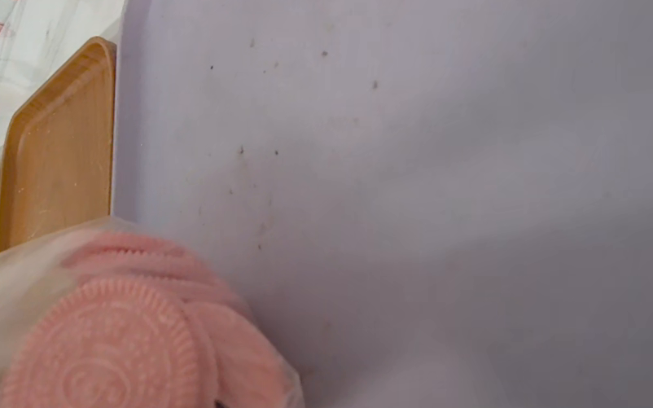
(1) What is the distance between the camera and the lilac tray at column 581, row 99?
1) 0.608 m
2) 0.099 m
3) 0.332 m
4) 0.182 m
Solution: 2
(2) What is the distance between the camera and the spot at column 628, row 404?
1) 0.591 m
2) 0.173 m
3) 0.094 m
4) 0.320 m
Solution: 3
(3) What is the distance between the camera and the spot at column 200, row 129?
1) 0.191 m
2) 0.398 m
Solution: 1
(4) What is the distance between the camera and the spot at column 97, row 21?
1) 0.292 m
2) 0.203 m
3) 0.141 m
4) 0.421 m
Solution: 1
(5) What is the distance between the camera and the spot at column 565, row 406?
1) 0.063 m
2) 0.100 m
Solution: 2
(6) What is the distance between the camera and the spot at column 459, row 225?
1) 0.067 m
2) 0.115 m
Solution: 2
